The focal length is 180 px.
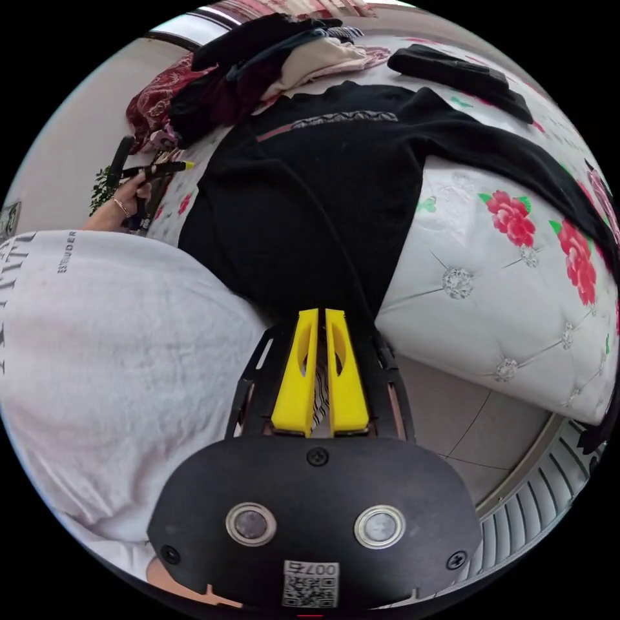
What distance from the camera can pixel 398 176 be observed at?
0.195m

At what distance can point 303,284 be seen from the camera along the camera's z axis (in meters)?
0.260

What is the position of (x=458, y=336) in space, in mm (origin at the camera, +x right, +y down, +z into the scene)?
(182, 24, 181)

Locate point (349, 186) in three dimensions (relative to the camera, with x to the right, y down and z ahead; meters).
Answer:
(0.056, -0.196, 0.229)

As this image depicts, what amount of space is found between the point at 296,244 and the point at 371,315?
15.1 centimetres

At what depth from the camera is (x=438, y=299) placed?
0.619ft

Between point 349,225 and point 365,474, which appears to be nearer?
point 365,474

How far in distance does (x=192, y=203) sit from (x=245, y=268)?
459mm

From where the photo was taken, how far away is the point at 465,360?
18.2 cm

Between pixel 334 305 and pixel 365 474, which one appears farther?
pixel 334 305

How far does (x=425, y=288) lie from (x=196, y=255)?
49.1 cm

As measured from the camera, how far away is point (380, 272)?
216 millimetres

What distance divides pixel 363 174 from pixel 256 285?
0.811ft

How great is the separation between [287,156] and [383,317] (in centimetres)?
36.0

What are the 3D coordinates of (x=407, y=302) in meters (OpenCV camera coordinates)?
(0.119, -0.018, 0.208)

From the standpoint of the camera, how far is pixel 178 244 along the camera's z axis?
0.449m

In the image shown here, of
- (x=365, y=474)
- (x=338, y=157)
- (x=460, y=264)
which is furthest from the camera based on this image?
(x=338, y=157)

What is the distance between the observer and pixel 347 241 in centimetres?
23.1

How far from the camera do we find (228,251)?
315 millimetres

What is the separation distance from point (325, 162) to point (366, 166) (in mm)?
75

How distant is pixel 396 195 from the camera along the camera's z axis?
0.201 metres

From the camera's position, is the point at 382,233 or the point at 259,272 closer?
the point at 382,233

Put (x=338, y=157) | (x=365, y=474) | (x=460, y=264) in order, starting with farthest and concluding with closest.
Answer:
(x=338, y=157) → (x=460, y=264) → (x=365, y=474)
